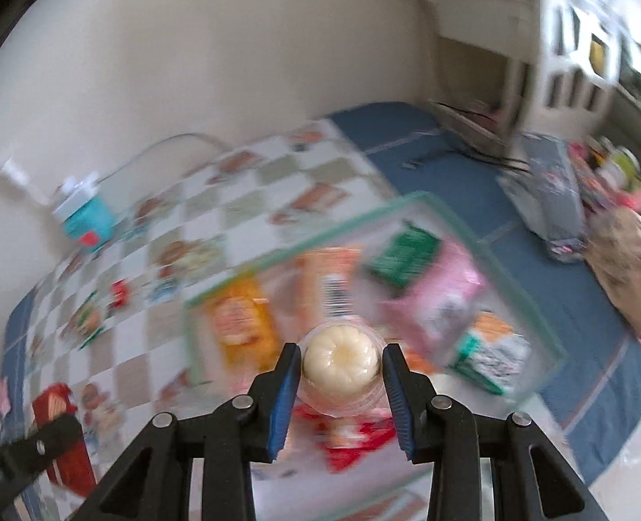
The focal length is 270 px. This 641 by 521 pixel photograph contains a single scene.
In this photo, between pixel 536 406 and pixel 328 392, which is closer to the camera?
pixel 328 392

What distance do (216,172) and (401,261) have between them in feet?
1.18

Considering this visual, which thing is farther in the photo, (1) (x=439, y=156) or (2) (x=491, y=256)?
(1) (x=439, y=156)

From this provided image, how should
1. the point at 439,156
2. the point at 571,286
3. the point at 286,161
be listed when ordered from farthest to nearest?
1. the point at 286,161
2. the point at 439,156
3. the point at 571,286

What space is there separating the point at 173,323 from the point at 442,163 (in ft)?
1.37

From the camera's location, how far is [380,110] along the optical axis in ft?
1.58

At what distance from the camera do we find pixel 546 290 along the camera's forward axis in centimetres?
22.0

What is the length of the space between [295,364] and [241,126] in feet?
1.58

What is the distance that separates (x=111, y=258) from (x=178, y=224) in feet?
0.52

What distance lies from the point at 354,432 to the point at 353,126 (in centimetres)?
46.7

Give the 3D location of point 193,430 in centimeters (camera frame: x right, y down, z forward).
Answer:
(-4.0, 5.1, 6.5)

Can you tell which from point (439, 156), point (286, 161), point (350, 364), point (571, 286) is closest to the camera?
point (350, 364)

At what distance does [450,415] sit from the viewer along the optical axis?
0.206 ft

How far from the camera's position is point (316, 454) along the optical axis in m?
0.18

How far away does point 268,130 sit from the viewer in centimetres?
48.2

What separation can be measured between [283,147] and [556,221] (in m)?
0.42

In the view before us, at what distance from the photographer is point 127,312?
303 mm

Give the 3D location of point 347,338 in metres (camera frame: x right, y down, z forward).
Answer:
(0.010, 0.030, 0.103)

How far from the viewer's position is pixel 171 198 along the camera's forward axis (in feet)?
1.41

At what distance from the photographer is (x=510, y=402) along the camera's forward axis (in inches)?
6.58

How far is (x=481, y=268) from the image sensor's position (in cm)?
24.0

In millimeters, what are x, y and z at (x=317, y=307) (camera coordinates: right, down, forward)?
(-2, 37, 215)

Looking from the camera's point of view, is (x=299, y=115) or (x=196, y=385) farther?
(x=299, y=115)
